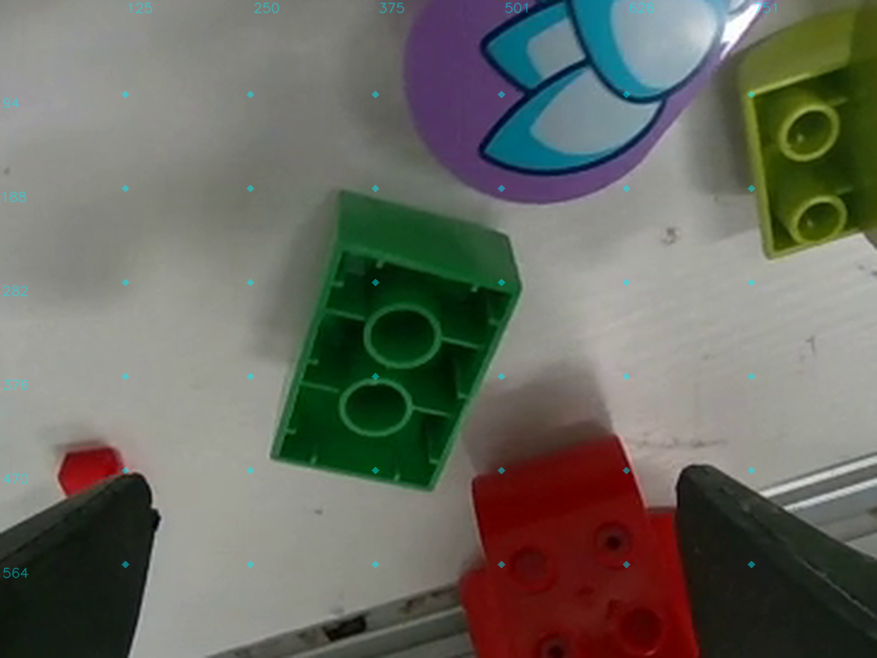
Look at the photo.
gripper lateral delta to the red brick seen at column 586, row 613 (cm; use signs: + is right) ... 3.1
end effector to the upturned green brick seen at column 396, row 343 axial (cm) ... 2.8
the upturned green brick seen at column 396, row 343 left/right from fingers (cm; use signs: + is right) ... -0.3
